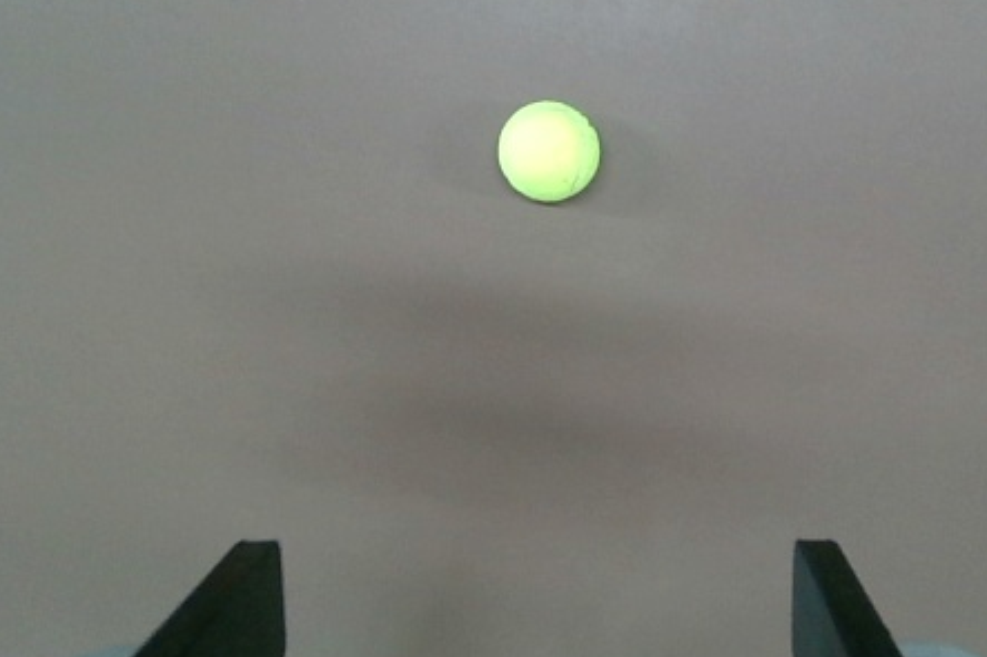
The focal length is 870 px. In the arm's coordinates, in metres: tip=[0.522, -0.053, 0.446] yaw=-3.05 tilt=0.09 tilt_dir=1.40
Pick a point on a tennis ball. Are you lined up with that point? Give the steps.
Tennis ball: pixel (546, 139)
Spot straight below the gripper: (595, 204)
Gap right in the picture ≈ -0.030 m
Gap up in the picture ≈ 0.049 m
Picture right, in the arm's axes = (cos(yaw), sin(yaw)) = (cos(-3.05), sin(-3.05)) = (-0.996, -0.091)
Picture up, in the arm's axes = (-sin(yaw), cos(yaw)) = (0.091, -0.996)
Move = gap right · picture right + gap up · picture up = -0.030 · (-0.996, -0.091) + 0.049 · (0.091, -0.996) = (0.034, -0.046) m
Goal = tip + move = (0.522, -0.053) + (0.034, -0.046) = (0.556, -0.099) m
Distance to move = √(0.034² + (-0.046)²) = 0.057 m
Lined up (within 0.02 m)? 0.057 ≥ 0.02, so no
